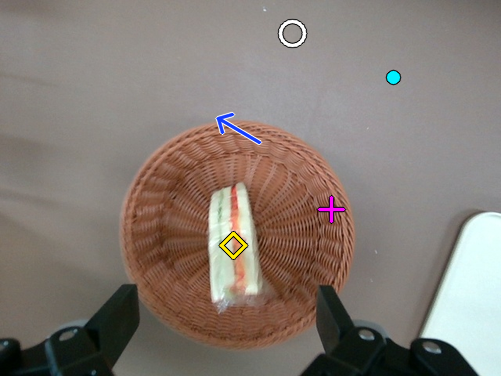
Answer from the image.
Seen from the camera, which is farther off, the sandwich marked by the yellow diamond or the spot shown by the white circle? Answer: The spot shown by the white circle
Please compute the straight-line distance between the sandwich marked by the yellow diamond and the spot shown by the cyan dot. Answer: 11.6 inches
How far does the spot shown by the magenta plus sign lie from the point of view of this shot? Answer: 15.0 inches
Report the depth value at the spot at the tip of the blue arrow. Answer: 16.1 inches
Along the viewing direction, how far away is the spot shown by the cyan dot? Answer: 15.3 inches
